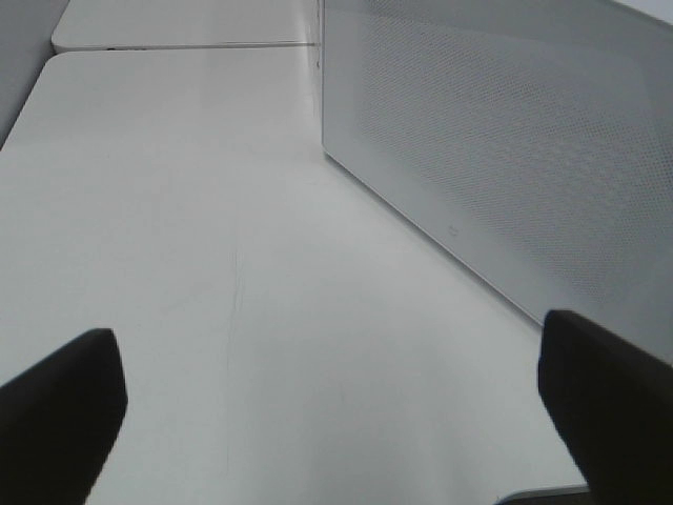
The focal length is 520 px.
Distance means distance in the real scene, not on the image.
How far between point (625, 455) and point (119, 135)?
589mm

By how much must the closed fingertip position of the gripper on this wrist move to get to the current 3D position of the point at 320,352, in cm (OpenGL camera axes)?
(-1.1, -6.6, -28.9)

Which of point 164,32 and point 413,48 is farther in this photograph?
point 164,32

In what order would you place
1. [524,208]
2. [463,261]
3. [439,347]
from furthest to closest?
[463,261] → [439,347] → [524,208]

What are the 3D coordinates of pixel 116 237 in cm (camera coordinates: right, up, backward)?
(-20.3, -0.7, -48.6)

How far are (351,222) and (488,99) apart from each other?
0.19 m

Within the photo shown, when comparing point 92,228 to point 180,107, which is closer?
point 92,228

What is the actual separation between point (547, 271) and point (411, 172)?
0.460 feet

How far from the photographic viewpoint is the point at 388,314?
434 mm

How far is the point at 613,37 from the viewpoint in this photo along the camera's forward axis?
26.8 cm

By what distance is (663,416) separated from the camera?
0.268 ft

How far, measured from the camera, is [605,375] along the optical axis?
97 mm

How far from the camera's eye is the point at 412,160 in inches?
17.54

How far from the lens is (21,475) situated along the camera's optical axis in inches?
3.29

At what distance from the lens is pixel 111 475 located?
0.35 m

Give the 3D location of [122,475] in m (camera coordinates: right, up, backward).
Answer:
(-0.142, -0.164, -0.350)

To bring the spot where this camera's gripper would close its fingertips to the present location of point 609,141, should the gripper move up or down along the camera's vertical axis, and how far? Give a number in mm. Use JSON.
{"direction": "up", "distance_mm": 82}

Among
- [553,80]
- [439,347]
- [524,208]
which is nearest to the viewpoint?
[553,80]

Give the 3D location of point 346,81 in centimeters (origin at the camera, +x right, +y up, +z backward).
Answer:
(1.1, 13.3, -46.8)

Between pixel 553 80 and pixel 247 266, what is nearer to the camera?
pixel 553 80

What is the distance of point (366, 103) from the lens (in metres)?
0.46

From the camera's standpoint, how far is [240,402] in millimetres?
383

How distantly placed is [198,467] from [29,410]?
11.81 inches

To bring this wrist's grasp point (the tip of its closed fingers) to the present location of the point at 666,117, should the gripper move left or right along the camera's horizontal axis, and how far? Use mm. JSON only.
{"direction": "right", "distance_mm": 168}

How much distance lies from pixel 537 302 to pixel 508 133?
0.14 meters

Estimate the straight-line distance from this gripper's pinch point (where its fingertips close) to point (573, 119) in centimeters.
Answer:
25.3

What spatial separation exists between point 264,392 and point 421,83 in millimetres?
261
